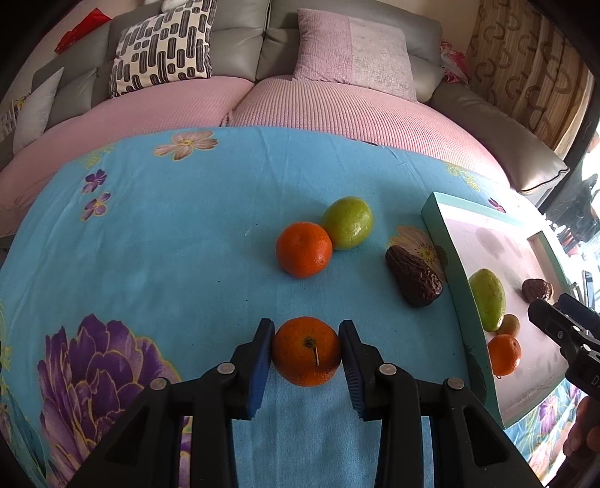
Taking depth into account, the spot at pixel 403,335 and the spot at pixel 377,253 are three inches apart.
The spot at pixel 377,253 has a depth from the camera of seven inches.
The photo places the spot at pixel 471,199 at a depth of eleven inches.
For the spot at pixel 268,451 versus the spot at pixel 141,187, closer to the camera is the spot at pixel 268,451.
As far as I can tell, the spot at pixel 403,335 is six inches from the camera.
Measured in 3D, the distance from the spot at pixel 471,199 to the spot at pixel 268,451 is fifteen inches.
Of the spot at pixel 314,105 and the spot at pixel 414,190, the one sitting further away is the spot at pixel 314,105.
